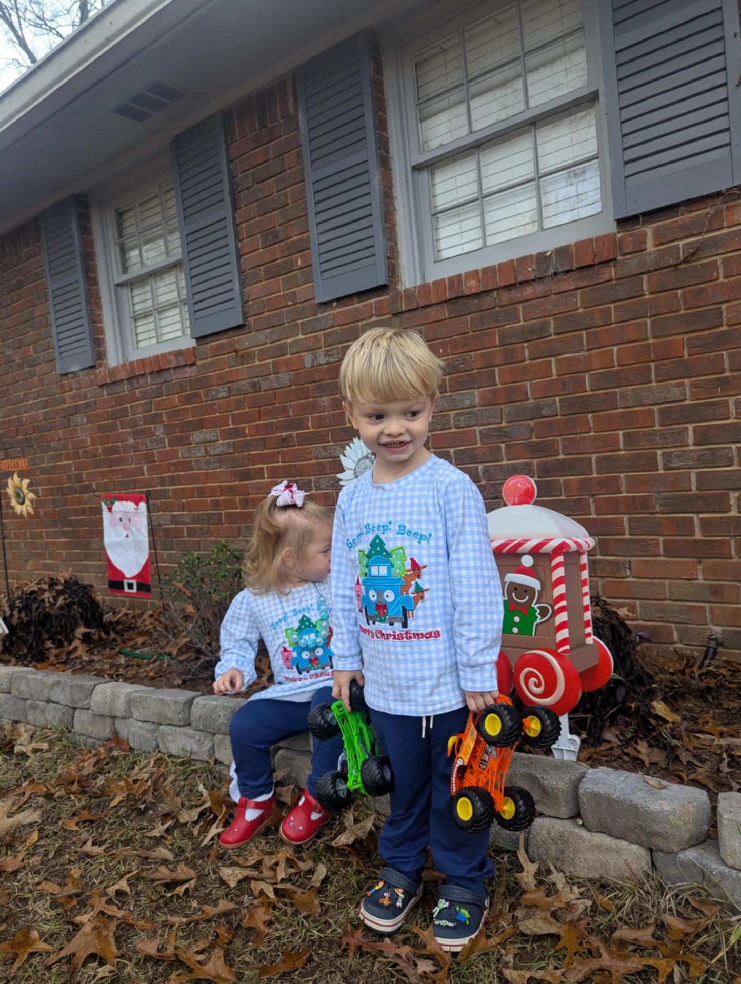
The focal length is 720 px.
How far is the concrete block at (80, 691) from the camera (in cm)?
387.3
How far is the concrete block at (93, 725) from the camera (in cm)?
378.5
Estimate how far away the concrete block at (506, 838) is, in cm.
230.5
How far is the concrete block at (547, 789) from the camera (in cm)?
220.7
